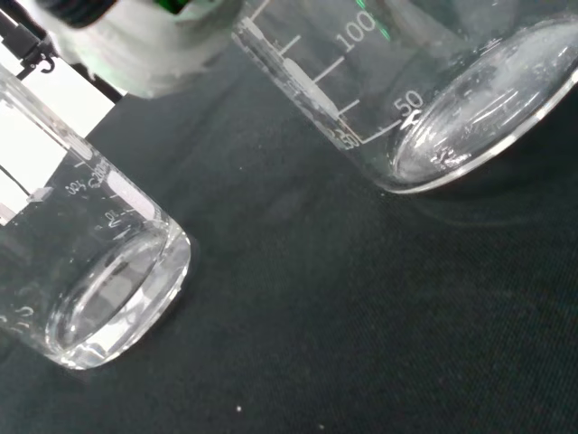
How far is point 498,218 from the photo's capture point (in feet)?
0.402

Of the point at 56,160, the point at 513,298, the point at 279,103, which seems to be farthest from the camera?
the point at 279,103

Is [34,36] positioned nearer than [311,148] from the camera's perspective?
No

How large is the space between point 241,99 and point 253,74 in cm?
3.0

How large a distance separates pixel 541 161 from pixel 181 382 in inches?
4.22

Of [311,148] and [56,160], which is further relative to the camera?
[311,148]

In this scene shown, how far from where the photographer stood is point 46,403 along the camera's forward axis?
188mm

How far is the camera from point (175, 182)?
27.2 centimetres

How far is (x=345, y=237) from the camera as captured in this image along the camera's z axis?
0.152 m

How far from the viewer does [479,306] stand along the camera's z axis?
0.357 feet

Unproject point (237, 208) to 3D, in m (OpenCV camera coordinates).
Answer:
(-0.021, -0.004, 0.208)

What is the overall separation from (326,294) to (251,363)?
0.025m

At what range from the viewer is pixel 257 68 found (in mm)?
329

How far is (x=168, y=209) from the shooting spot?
0.825 ft

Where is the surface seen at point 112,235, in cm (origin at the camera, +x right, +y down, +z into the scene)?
(-6.0, 0.6, 18.6)

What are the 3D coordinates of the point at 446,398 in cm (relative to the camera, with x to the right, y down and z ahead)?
(2.8, 3.2, 9.9)

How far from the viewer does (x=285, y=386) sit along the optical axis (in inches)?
4.94

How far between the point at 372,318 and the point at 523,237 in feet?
0.119

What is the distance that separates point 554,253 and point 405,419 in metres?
0.043

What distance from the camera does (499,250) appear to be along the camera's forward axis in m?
0.116

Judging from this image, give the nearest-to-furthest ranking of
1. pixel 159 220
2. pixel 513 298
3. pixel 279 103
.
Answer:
pixel 513 298, pixel 159 220, pixel 279 103

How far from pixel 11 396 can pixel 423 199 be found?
0.558 feet

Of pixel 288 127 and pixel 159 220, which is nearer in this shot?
pixel 159 220
